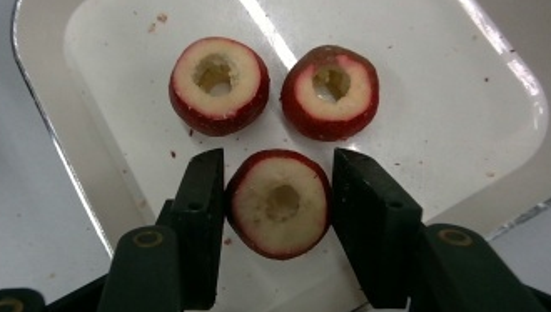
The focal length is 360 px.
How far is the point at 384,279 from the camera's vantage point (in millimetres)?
73

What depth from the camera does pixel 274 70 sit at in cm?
12.6

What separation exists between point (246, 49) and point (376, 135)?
50 millimetres

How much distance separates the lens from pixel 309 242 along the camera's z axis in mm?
82

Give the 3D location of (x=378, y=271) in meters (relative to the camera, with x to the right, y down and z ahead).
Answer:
(0.020, 0.022, 0.073)

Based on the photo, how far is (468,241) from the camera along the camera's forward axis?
67 millimetres

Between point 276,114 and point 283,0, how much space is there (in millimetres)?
41

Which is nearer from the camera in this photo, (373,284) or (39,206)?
(373,284)

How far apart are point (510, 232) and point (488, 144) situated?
2.8 centimetres

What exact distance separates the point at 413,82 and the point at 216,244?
8.5 centimetres

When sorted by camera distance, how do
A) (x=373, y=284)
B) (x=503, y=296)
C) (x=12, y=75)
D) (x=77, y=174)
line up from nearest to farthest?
(x=503, y=296), (x=373, y=284), (x=77, y=174), (x=12, y=75)

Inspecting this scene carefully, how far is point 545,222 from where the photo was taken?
0.388ft

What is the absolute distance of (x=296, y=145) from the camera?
0.402 feet

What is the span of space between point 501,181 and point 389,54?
52mm

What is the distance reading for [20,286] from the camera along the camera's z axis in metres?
0.126

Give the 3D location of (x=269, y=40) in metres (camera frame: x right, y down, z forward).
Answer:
(-0.002, -0.040, 0.127)

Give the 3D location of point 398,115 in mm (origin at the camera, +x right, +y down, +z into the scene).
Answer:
(40, -13, 121)

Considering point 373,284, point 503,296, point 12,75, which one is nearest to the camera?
point 503,296

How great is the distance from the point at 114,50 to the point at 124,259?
0.323 ft

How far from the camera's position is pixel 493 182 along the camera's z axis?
117 millimetres

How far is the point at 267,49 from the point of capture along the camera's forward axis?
127 millimetres

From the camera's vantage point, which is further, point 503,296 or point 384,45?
point 384,45

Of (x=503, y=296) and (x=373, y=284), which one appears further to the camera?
(x=373, y=284)
